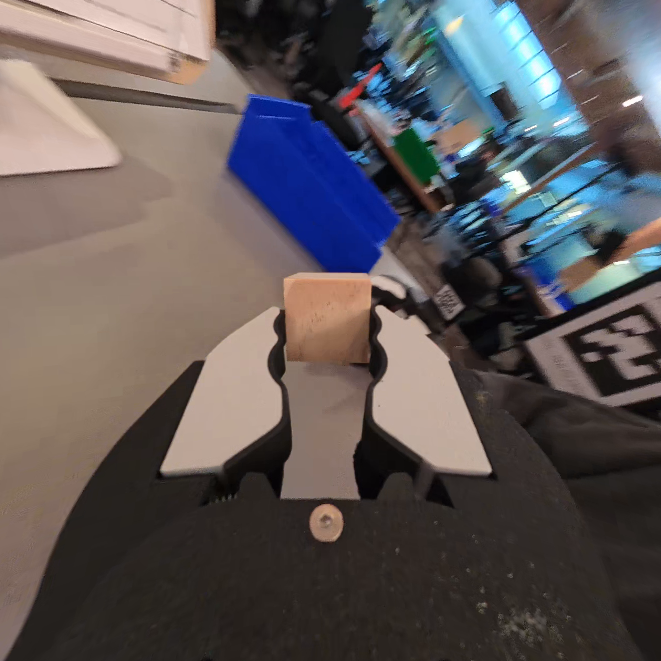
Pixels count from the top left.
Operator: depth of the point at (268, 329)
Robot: 108 mm
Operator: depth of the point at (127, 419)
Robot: 205 mm
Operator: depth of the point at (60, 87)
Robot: 304 mm
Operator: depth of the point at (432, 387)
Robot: 83 mm
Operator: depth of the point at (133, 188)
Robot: 304 mm
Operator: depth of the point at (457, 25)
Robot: 4638 mm
